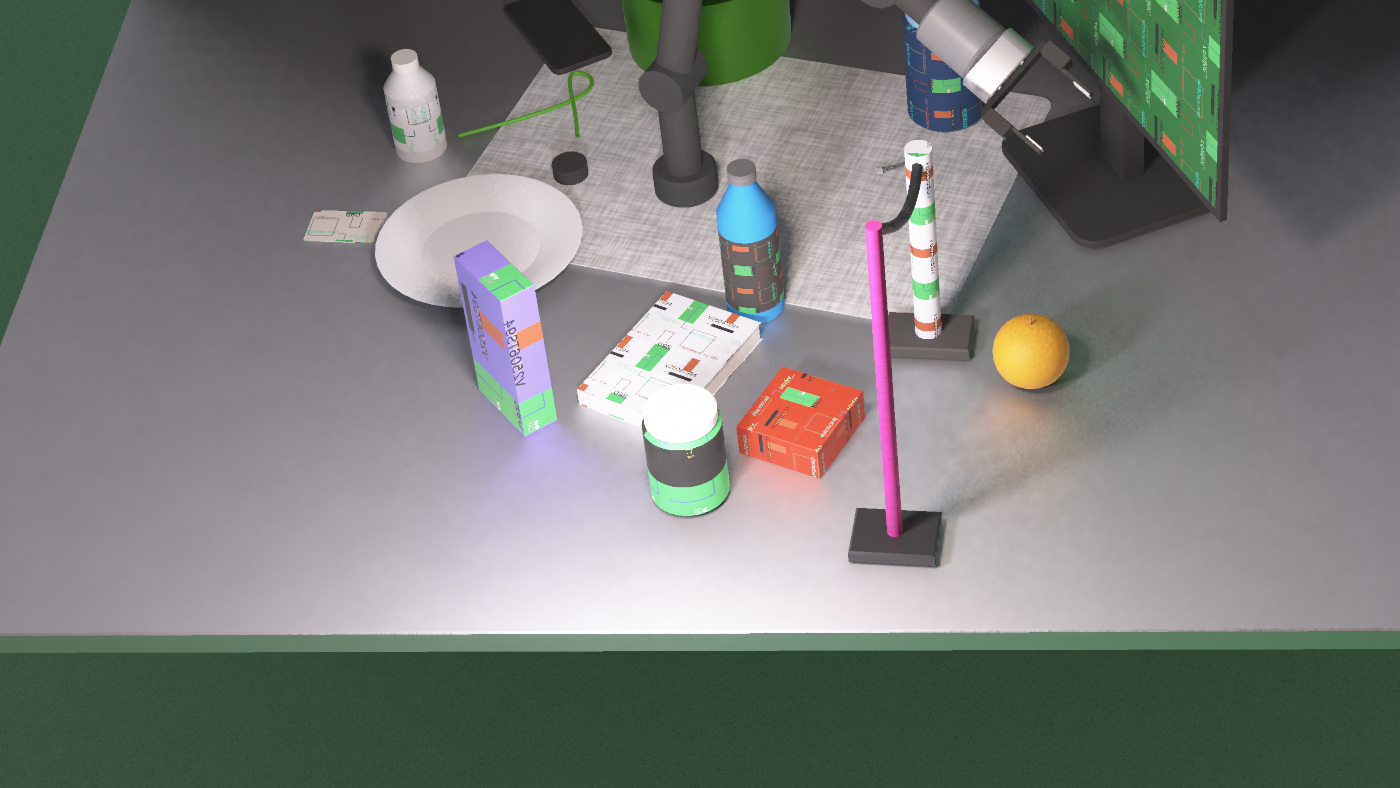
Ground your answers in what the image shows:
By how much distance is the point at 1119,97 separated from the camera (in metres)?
3.202

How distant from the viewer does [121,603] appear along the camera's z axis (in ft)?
9.744

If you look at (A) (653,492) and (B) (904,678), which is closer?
(A) (653,492)

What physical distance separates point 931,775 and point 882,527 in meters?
0.861

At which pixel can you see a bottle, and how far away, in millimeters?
[749,246], 3118 millimeters

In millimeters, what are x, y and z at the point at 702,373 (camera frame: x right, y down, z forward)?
(3, -21, 3106)

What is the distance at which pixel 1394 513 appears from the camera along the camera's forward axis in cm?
289.8

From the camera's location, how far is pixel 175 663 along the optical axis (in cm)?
397.2

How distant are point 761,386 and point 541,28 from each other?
2.313ft

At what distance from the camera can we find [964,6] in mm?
3059

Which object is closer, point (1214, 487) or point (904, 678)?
point (1214, 487)

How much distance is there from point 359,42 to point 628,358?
72.6 cm

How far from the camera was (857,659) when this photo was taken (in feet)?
12.676

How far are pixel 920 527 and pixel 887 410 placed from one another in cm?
16.9

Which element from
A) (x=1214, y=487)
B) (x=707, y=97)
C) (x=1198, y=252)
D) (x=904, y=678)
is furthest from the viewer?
(x=904, y=678)

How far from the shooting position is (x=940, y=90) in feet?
11.015

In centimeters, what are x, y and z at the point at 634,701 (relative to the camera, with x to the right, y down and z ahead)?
(-8.4, 39.3, 384.6)

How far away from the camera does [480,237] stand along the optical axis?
10.942 ft

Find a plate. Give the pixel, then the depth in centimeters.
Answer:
(470, 219), 336.1 centimeters
